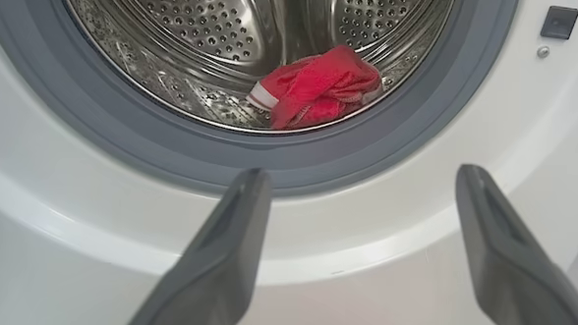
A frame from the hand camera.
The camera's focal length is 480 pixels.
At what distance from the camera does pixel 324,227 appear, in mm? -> About 400 millimetres from the camera.
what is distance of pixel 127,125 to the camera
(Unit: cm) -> The camera is 34.9 centimetres from pixel 127,125.
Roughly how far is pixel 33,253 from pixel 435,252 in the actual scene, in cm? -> I get 30.5 centimetres.
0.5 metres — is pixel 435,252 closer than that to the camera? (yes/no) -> Yes.
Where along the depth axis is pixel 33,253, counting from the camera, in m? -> 0.388 metres or so.
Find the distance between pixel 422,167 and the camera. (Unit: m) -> The depth is 0.364 metres.
